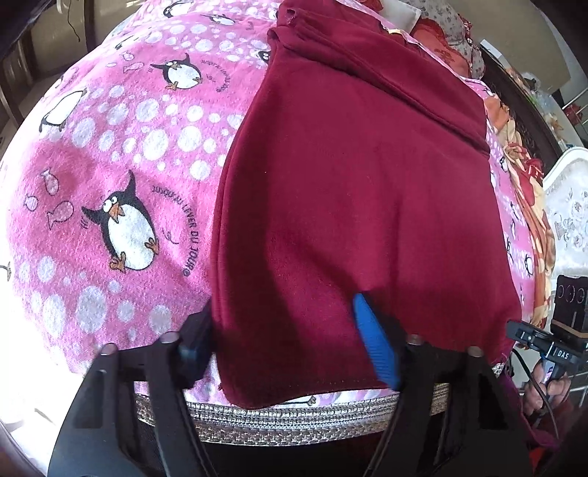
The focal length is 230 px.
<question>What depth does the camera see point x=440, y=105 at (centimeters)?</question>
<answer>Along the camera's viewing axis, point x=440, y=105 is 24.3 cm out.</answer>
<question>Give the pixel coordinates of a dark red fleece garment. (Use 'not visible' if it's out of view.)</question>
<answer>x=349, y=191</answer>
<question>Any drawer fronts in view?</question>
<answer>no</answer>
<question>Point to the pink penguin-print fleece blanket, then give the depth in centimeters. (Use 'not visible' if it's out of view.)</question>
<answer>x=110, y=165, 10.2 cm</answer>
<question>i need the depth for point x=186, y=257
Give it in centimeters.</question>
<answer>From the viewpoint of this photo, point x=186, y=257 is 11.0 cm away.</answer>
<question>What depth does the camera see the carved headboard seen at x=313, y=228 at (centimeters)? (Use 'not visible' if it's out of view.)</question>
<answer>not visible</answer>
